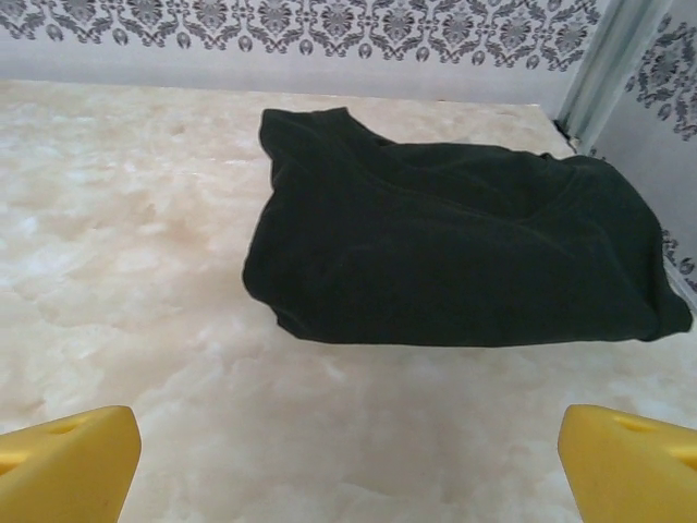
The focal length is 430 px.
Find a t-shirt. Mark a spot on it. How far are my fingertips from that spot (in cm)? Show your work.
Where the fingertips would meet: pixel (351, 428), depth ≈ 9.3 cm
T-shirt: pixel (457, 255), depth ≈ 22.5 cm
Ahead = object depth - fingertip depth = 22.5 - 9.3 = 13.2 cm
Right of the fingertips ≈ 5.7 cm
Down from the fingertips ≈ -4.1 cm
Total distance = sqrt(ahead^2 + right^2 + down^2) = sqrt(13.2^2 + 5.7^2 + (-4.1)^2) = 15.0 cm
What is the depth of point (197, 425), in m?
0.20
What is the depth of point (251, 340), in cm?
23.6
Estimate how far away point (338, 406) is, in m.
0.21
